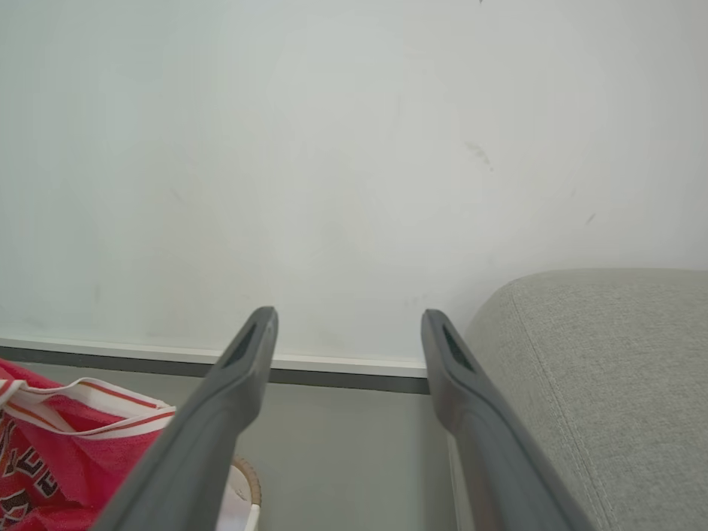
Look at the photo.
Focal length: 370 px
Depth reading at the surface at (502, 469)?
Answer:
5.8 centimetres
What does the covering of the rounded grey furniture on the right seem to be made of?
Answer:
Woven fabric
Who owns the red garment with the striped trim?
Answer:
I can't tell who owns it from the photo.
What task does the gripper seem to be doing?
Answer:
The task isn't clear, but the open gripper may be about to pick up the clothing or be moving it into or out of a basket.
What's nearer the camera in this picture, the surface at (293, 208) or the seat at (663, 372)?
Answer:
the seat at (663, 372)
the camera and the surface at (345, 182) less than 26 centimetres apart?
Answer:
no
